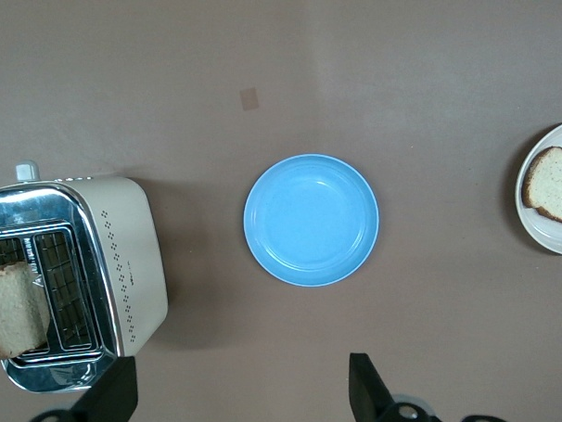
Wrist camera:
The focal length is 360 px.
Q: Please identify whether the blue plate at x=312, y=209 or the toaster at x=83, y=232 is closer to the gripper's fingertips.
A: The toaster
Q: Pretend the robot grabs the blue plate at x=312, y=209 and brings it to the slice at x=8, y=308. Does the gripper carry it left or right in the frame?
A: Left
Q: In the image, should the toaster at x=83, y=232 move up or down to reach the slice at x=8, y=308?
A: Down
